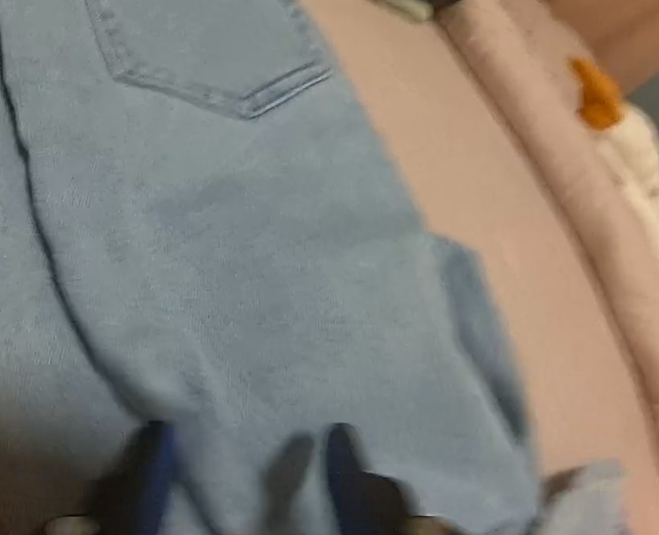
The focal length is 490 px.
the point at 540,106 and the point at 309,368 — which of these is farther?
the point at 540,106

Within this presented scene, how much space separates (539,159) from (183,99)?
39.6cm

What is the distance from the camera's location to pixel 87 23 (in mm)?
124

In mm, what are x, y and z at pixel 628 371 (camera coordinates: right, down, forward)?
(283, 88, 392)

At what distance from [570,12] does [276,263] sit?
3.803ft

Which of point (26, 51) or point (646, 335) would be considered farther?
point (646, 335)

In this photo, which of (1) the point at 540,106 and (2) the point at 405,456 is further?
(1) the point at 540,106

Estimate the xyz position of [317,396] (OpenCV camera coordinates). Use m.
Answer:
(-0.003, 0.034, 0.128)

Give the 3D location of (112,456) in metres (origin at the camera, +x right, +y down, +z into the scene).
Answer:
(-0.047, 0.041, 0.094)

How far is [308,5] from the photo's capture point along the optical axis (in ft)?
0.92

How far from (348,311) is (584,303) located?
30.6 cm

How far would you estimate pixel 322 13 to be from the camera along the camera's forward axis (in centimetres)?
28.8

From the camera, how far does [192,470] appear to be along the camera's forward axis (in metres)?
0.10

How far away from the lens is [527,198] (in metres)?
0.38

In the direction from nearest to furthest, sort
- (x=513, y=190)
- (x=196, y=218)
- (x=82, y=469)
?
(x=82, y=469)
(x=196, y=218)
(x=513, y=190)

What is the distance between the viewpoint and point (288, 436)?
120mm

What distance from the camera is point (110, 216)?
0.11 meters

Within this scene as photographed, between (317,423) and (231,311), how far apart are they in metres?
0.04

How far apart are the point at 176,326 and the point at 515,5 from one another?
0.88 meters

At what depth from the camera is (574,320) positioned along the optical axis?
0.34 meters

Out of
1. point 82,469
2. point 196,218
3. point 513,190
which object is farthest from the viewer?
point 513,190

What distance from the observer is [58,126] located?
110 mm

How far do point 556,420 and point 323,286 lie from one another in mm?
187
